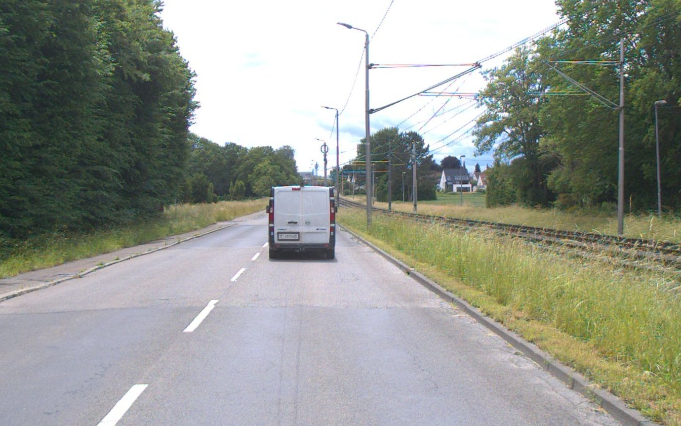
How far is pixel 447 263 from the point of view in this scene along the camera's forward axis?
16240 millimetres

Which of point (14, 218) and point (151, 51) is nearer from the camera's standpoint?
point (14, 218)

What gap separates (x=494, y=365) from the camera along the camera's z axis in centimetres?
771

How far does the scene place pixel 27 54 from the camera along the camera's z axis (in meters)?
24.2

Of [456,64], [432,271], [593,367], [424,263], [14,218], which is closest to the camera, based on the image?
[593,367]

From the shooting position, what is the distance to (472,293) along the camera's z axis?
40.1ft

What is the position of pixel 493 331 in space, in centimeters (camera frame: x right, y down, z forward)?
(182, 135, 958)

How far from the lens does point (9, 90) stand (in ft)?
80.5

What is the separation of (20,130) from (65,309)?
14.8m

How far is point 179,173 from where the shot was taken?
174 ft

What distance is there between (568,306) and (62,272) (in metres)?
12.6

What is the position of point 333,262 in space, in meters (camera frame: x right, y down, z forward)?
(-0.17, 1.20, 20.32)

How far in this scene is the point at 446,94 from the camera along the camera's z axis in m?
35.3

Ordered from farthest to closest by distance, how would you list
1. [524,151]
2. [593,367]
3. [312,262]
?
[524,151]
[312,262]
[593,367]

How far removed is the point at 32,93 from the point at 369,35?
50.8ft

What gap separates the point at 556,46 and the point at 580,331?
4575 centimetres

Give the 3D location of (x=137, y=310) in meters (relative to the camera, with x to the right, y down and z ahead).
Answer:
(-2.92, 1.33, 11.43)

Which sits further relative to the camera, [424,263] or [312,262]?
[312,262]

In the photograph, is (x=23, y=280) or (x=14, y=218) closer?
(x=23, y=280)

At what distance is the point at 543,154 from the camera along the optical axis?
6954 cm

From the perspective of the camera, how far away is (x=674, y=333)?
679 centimetres

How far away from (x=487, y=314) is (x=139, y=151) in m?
31.7

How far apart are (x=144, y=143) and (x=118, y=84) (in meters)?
5.06
